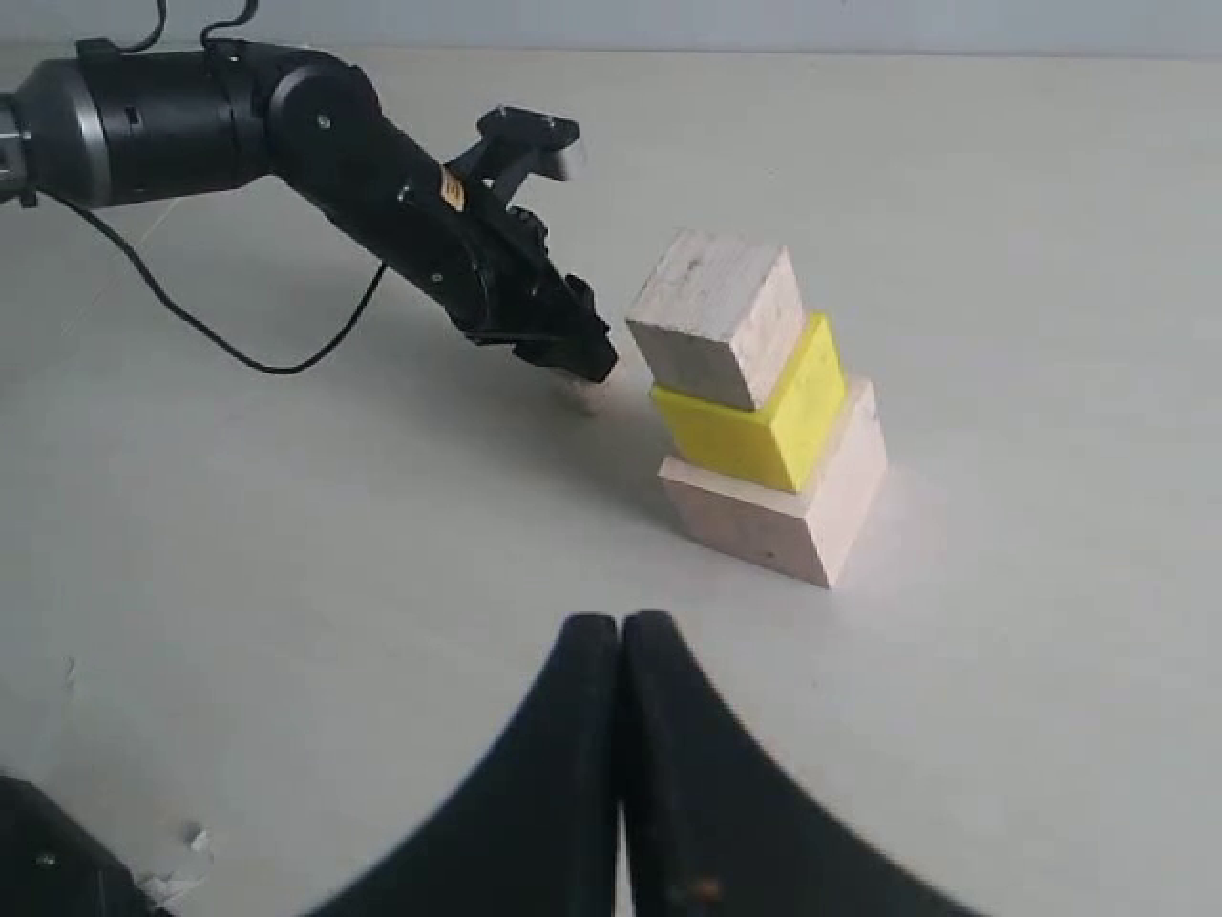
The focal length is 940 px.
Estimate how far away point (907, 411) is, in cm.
52.6
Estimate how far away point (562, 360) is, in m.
0.54
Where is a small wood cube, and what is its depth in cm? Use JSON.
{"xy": [715, 319], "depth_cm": 35.8}
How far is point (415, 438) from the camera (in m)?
0.64
